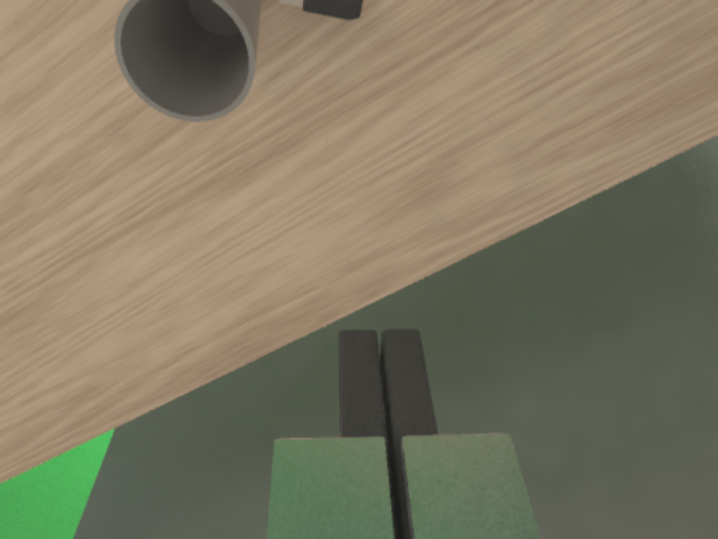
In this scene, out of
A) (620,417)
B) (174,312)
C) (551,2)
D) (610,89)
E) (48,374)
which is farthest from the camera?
(620,417)

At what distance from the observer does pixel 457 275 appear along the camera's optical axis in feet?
3.079

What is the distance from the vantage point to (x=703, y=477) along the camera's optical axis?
1.792 feet

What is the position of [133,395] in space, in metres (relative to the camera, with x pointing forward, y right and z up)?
(0.595, -0.223, -0.124)

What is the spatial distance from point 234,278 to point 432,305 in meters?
0.476

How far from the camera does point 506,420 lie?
706mm

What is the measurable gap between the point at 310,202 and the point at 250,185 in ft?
0.153

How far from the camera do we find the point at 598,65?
39.4 cm

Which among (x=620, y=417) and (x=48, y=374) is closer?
(x=48, y=374)

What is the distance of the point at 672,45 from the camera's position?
38.6 cm

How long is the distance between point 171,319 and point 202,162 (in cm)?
16.4

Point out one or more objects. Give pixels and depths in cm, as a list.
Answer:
- cup [190,54]: 34.7 cm

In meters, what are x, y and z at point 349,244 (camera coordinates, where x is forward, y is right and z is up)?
(0.483, -0.007, 0.020)

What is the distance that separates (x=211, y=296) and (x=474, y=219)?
0.231 metres

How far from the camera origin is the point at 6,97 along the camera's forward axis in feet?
1.332

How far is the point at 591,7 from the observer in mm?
372

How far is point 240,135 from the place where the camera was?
0.424m

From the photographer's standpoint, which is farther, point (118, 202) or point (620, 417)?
point (620, 417)
